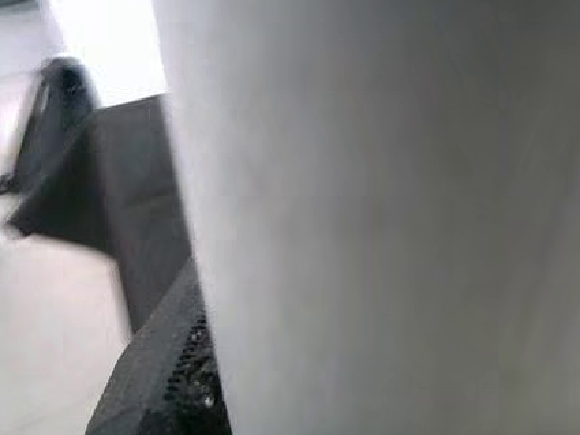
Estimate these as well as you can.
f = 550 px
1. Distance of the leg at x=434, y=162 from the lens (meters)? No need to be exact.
0.05 meters
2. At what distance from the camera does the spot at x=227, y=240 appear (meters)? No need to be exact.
0.06 meters
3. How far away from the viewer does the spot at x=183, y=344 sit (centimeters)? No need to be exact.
7 centimeters
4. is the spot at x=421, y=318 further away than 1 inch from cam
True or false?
True
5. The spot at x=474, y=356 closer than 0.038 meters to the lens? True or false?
False
